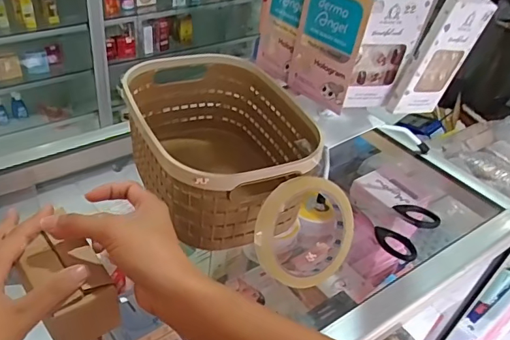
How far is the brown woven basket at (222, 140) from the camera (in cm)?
48.5
